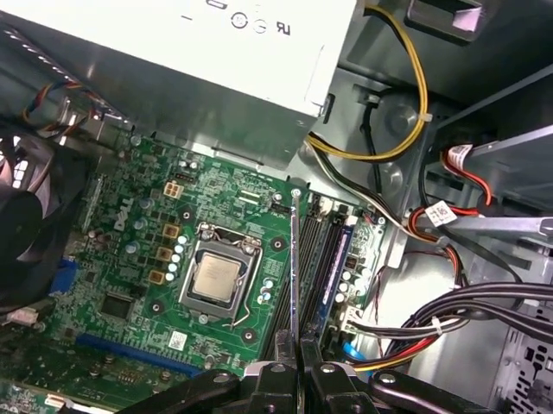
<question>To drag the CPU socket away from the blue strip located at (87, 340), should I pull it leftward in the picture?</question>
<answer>no</answer>
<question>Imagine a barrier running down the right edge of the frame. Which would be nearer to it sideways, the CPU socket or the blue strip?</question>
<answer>the CPU socket</answer>
